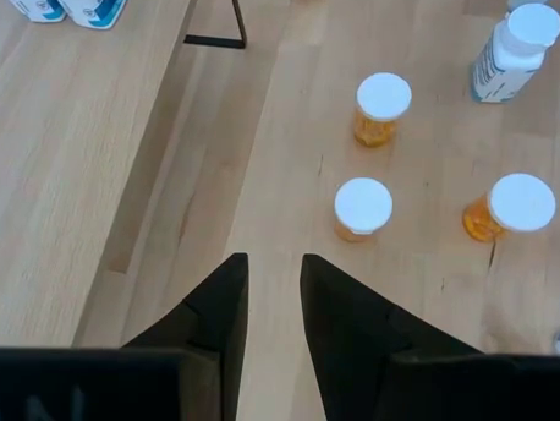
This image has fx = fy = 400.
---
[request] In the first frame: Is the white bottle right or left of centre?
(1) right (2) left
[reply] (1) right
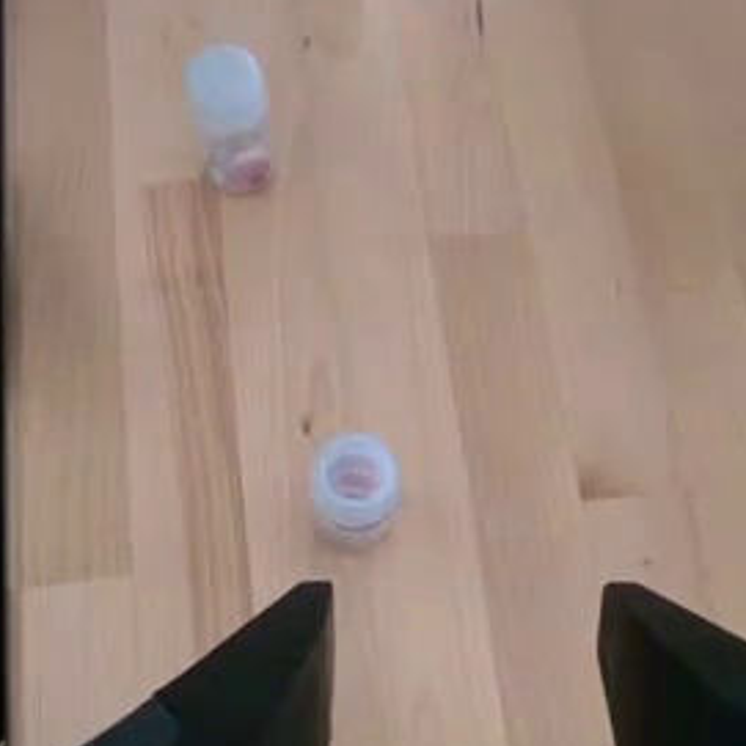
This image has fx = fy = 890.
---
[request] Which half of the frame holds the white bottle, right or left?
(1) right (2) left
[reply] (2) left
